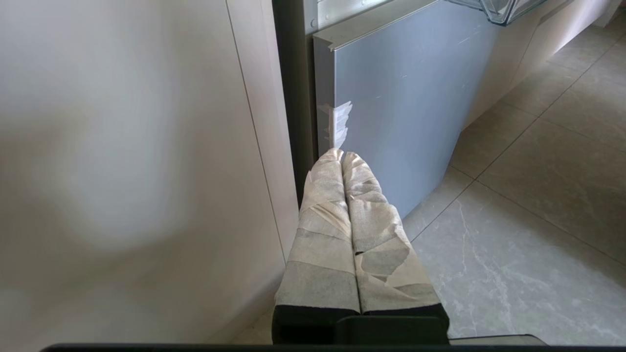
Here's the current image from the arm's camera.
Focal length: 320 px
Please tell me the depth of the point at <217, 222> as seen from the camera. (Unit: cm)
Answer:
about 56.2 cm
Can you see whether the fridge located at <406, 97> or the pale cabinet panel located at <127, 146> is farther from the camera?
Answer:
the fridge
Not the pixel distance, the real one: how far is the pale cabinet panel located at <127, 146> from the fridge located at <406, 97> in cm?
Answer:
about 50.5 cm
Let me know the depth of the point at <78, 70>. (Unit: cm)
Answer:
about 29.7 cm
Distance of the point at <540, 260> from the lens in cm?
Answer:
about 104.1 cm
For the log: distance between the point at <279, 115> and the point at <473, 189> in cm?
Answer:
about 98.8 cm
how far the point at <217, 222> from the point at <540, 260>
(Unit: cm)
Answer:
about 105.0 cm
